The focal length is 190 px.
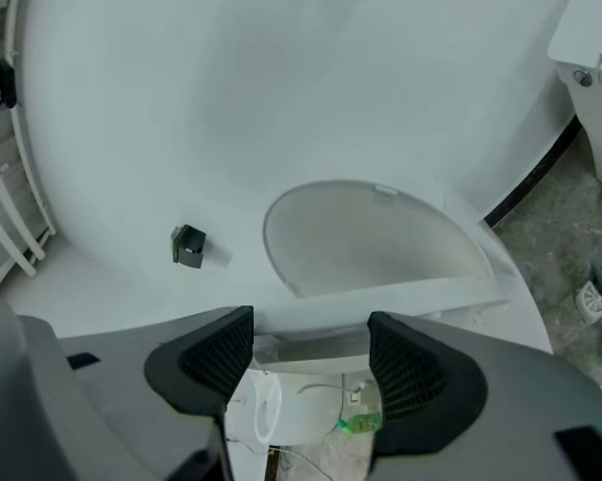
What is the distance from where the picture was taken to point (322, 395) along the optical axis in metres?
0.894

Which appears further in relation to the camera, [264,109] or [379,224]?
[264,109]

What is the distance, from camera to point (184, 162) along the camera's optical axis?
559 millimetres

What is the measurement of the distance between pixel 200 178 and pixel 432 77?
29.94 inches

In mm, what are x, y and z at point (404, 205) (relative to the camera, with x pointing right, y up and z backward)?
(143, 47, -239)

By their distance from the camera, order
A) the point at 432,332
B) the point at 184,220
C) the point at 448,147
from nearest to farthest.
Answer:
the point at 432,332, the point at 448,147, the point at 184,220

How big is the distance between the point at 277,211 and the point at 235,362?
10.09 inches

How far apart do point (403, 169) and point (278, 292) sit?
862 millimetres

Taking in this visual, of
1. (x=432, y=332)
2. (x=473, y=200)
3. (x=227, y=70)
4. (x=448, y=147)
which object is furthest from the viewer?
(x=473, y=200)

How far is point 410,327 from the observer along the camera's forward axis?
0.231ft

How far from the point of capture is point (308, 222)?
30.9cm

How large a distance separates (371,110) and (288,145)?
9.64 inches

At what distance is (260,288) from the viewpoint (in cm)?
105.1

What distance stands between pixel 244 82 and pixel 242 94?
0.030 meters

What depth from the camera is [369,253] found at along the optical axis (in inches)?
12.22

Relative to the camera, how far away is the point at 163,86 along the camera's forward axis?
38.1 centimetres

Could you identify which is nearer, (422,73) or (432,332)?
(432,332)

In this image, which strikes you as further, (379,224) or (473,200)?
(473,200)

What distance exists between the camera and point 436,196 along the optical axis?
0.798 ft

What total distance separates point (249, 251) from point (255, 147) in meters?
0.476

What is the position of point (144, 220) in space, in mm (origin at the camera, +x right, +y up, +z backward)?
(-753, 79, -772)

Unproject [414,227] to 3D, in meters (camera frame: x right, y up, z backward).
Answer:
(0.167, 0.016, -0.255)

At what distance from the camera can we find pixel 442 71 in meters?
0.291
